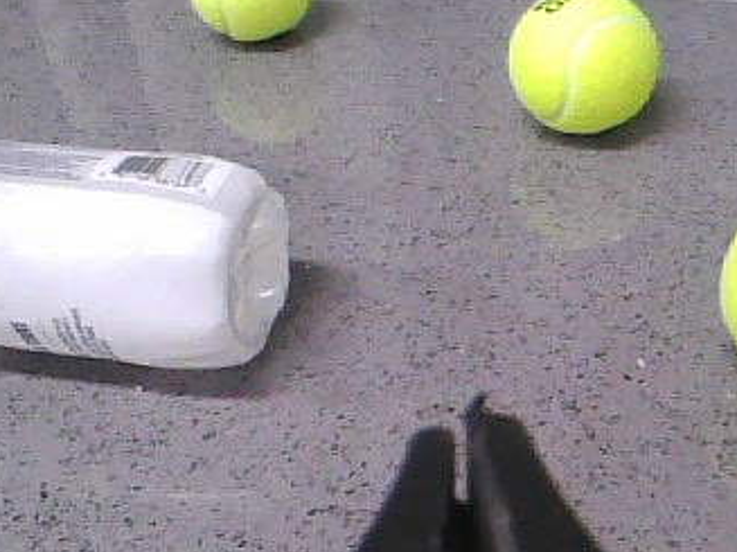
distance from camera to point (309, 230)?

Around 46.6cm.

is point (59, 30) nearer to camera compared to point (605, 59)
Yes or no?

No.

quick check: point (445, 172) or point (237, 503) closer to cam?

Point (237, 503).

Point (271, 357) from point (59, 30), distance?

Around 33.0cm.

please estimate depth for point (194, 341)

Around 36.8cm.

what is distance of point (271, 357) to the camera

Around 40.6cm.

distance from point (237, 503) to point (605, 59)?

Around 24.3cm.

